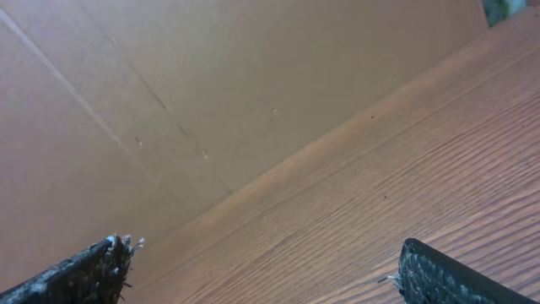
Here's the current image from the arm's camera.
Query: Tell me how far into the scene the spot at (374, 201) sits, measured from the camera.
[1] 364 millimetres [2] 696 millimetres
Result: 1
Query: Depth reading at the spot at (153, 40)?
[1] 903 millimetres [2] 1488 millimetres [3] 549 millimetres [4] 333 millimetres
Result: 3
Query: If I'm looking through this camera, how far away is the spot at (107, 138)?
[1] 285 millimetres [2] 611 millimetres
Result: 2
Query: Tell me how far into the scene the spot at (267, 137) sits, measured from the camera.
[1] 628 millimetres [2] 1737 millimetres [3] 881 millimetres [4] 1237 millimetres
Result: 1
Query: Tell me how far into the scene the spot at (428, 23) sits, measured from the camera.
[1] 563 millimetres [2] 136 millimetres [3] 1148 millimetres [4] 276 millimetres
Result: 1
